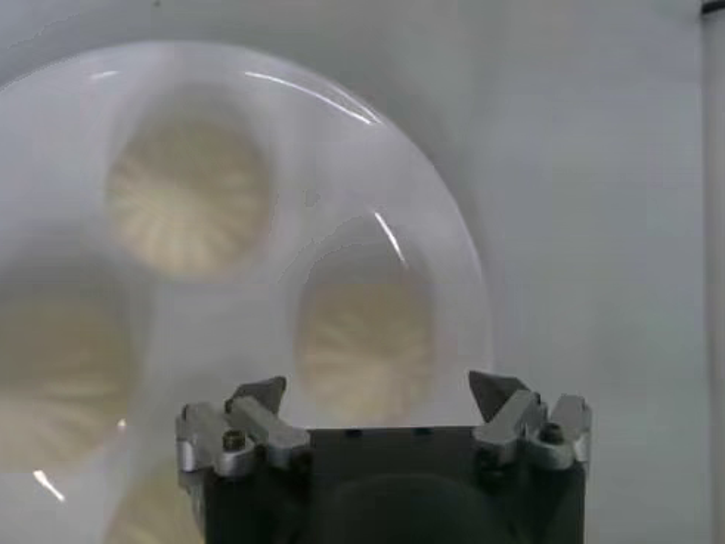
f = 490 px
Does pixel (245,145) lie beyond 20 in of the camera?
no
Distance from pixel (71,411) to pixel (319,229)? Round it.
around 6 in
How far away does pixel (71,411) sit from the point where this was shot? Round it.
around 10 in
Pixel (688,200) or pixel (81,119): which one is nearer the camera?
pixel (81,119)
Pixel (319,229): more than 5 in from the lens or not?
yes
Report the depth value at pixel (65,219). Round it.
around 10 in
